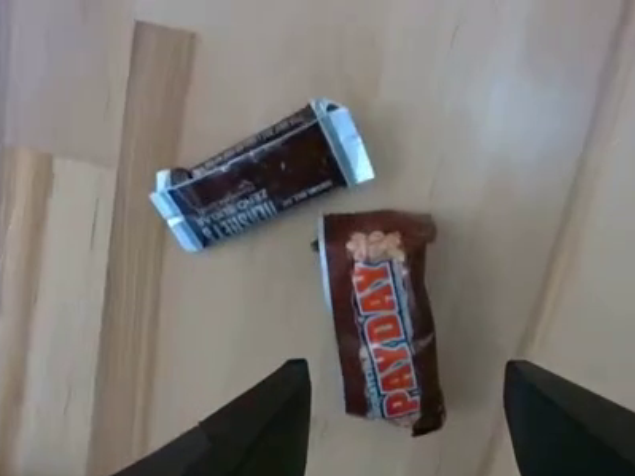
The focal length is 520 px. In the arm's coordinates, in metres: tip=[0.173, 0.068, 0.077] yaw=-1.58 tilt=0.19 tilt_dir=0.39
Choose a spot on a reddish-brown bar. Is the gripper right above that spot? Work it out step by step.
Reddish-brown bar: pixel (390, 344)
Spot straight below the gripper: (407, 315)
Error right in the image ≈ -0.006 m
Error up in the image ≈ -0.010 m
Image right, in the arm's axes = (cos(yaw), sin(yaw)) = (cos(-1.58), sin(-1.58)) = (-0.009, -1.000)
Image up, in the arm's axes = (-sin(yaw), cos(yaw)) = (1.000, -0.009)
Move = error right * image right + error up * image up = -0.006 * (-0.009, -1.000) + (-0.010) * (1.000, -0.009) = (-0.010, 0.006) m
Target = tip + move = (0.173, 0.068) + (-0.010, 0.006) = (0.163, 0.074) m
Length of the move = sqrt((-0.010)^2 + 0.006^2) = 0.012 m
Lined up (within 0.02 m)? 0.012 < 0.02, so yes
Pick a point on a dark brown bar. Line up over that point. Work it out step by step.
Dark brown bar: pixel (266, 175)
Spot straight below the gripper: (407, 315)
Error right in the image ≈ -0.049 m
Error up in the image ≈ 0.046 m
Image right, in the arm's axes = (cos(yaw), sin(yaw)) = (cos(-1.58), sin(-1.58)) = (-0.009, -1.000)
Image up, in the arm's axes = (-sin(yaw), cos(yaw)) = (1.000, -0.009)
Move = error right * image right + error up * image up = -0.049 * (-0.009, -1.000) + 0.046 * (1.000, -0.009) = (0.046, 0.049) m
Target = tip + move = (0.173, 0.068) + (0.046, 0.049) = (0.219, 0.117) m
Length of the move = sqrt(0.046^2 + 0.049^2) = 0.067 m
Lined up already (within 0.02 m)? 0.067 >= 0.02, so no
